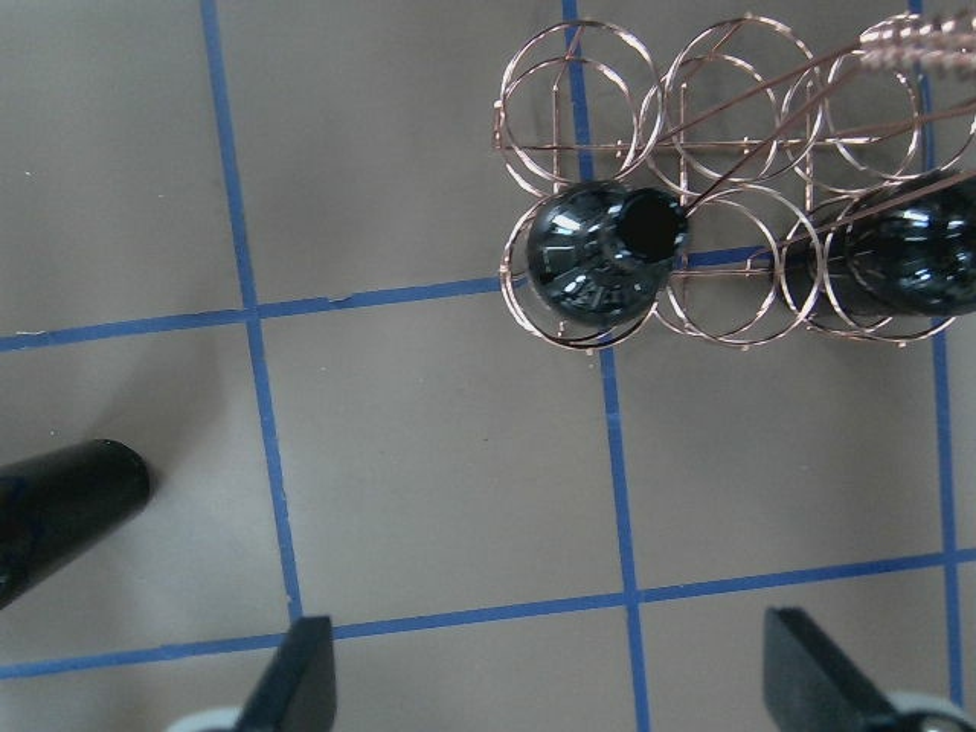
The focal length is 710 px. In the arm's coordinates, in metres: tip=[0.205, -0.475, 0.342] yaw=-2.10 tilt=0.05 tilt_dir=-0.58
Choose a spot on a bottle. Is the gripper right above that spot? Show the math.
Bottle: pixel (66, 496)
Where the gripper would land: (508, 426)
Gap right in the image ≈ -0.261 m
Gap up in the image ≈ -0.024 m
Image right, in the arm's axes = (cos(yaw), sin(yaw)) = (cos(-2.10), sin(-2.10)) = (-0.505, -0.863)
Image up, in the arm's axes = (-sin(yaw), cos(yaw)) = (0.863, -0.505)
Move = gap right × image right + gap up × image up = -0.261 × (-0.505, -0.863) + (-0.024) × (0.863, -0.505) = (0.111, 0.237) m
Goal = tip + move = (0.205, -0.475) + (0.111, 0.237) = (0.316, -0.238) m
Distance to move = √(0.111² + 0.237²) = 0.262 m
Lined up (within 0.02 m)? 0.262 ≥ 0.02, so no
